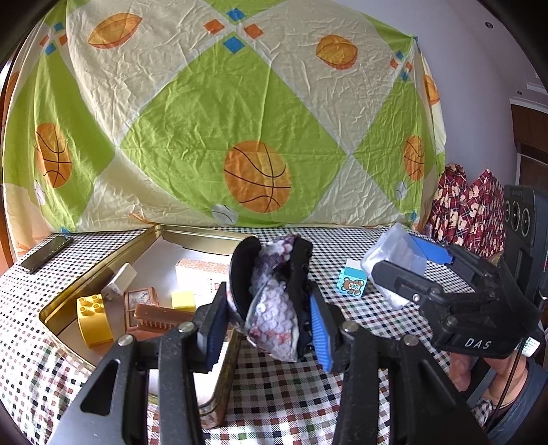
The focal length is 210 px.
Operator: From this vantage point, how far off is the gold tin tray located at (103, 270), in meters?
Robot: approximately 0.212 m
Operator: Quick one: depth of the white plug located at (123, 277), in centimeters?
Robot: approximately 21.2 cm
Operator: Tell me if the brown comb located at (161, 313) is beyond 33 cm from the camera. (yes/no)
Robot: no
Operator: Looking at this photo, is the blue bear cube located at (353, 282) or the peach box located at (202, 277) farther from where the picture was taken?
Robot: the blue bear cube
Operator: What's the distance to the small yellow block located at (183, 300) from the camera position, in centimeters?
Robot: approximately 20.1 cm
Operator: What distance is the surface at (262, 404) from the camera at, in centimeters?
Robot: approximately 13.1 cm
